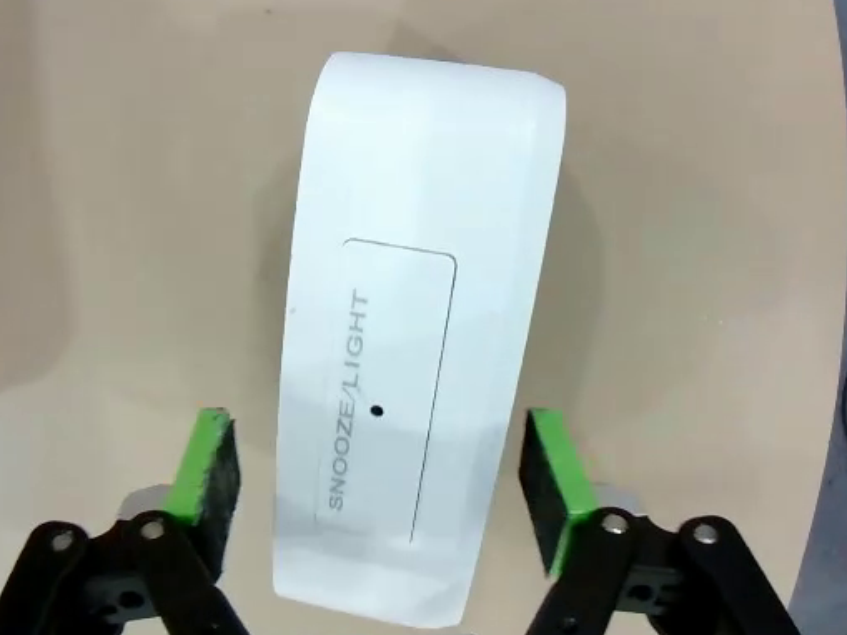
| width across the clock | 4.6 cm |
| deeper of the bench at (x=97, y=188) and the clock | the bench |
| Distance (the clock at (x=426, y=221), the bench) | 13.2 cm |
